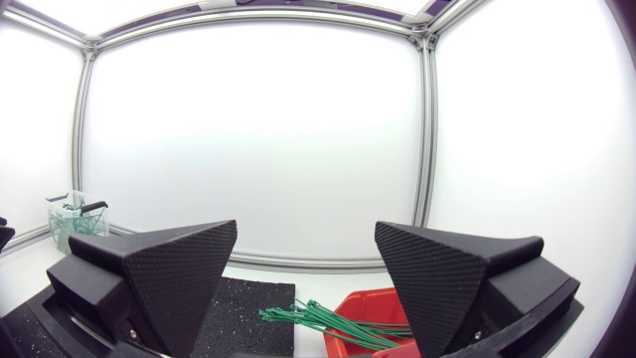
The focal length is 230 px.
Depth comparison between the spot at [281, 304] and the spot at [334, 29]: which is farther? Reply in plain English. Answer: Between the spot at [281, 304] and the spot at [334, 29], the object deeper in the scene is the spot at [334, 29].
